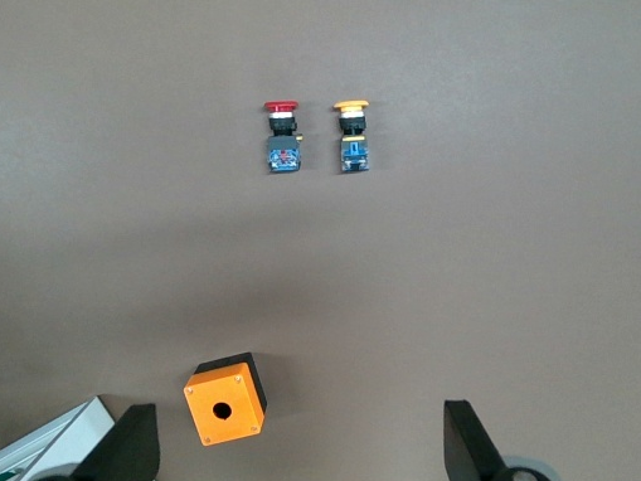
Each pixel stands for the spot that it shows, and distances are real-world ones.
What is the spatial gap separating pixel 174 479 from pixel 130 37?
1.851ft

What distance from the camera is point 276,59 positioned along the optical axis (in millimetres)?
550

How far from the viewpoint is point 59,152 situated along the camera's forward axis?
0.582 metres

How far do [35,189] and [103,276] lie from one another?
0.430ft

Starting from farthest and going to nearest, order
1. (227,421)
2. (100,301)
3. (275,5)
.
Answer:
1. (100,301)
2. (227,421)
3. (275,5)

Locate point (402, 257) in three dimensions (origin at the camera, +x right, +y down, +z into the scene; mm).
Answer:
(99, 20, 590)

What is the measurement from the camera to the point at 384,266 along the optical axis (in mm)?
593

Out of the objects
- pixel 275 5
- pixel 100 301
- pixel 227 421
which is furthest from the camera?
pixel 100 301

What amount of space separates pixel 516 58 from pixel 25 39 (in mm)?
560

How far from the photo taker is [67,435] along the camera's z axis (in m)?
0.545

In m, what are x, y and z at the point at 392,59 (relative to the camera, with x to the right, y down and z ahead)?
(0.081, -0.205, 0.545)

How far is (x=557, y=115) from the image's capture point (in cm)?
54.9

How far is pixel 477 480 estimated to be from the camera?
115mm

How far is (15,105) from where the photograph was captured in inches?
22.55

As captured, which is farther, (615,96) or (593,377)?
(593,377)

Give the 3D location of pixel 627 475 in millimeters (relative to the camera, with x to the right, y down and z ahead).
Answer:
(408, 312, 635)

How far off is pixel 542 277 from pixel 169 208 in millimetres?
460

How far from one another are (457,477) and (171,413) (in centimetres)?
58.3

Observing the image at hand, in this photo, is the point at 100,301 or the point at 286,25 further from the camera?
the point at 100,301

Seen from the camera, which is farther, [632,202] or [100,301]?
[100,301]

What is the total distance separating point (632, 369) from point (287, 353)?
43.8cm

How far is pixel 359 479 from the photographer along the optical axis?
651mm

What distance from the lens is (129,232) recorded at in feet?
1.959
